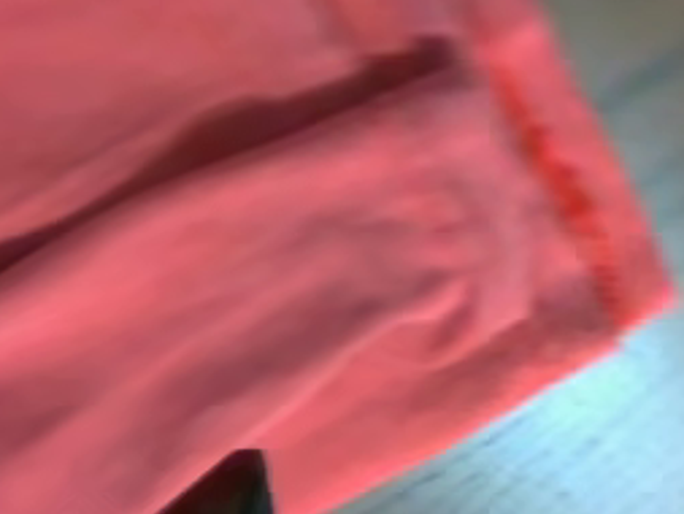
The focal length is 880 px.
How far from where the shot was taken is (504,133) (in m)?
0.186

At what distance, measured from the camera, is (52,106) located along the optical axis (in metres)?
0.177

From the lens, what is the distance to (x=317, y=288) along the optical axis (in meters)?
0.201

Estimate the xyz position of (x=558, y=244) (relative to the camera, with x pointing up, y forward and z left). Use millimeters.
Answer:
(3, 200, -51)

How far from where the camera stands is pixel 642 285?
0.682 ft

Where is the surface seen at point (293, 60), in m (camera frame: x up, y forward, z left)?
(0.039, 0.175, 0.009)

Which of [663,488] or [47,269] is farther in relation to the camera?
[663,488]

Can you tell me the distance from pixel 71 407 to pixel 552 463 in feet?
0.396

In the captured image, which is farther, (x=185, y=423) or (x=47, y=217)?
(x=185, y=423)

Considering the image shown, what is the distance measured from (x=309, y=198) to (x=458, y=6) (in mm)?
51

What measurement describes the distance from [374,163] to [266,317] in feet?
0.145

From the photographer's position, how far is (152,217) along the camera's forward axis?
19.0cm

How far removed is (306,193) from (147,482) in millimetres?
85

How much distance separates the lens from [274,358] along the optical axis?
0.210m

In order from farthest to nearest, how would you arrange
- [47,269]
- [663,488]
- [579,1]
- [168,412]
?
[663,488], [168,412], [47,269], [579,1]

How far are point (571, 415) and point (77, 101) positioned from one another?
0.460 ft

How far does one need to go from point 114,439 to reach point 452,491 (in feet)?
0.281

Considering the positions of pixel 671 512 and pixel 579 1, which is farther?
pixel 671 512

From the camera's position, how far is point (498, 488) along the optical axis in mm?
236

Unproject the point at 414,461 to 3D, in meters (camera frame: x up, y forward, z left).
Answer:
(-0.052, 0.229, -0.020)

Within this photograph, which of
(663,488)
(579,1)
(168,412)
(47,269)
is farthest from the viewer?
(663,488)

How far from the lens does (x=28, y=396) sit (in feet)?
0.687

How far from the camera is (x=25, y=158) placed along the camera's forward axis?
182 millimetres
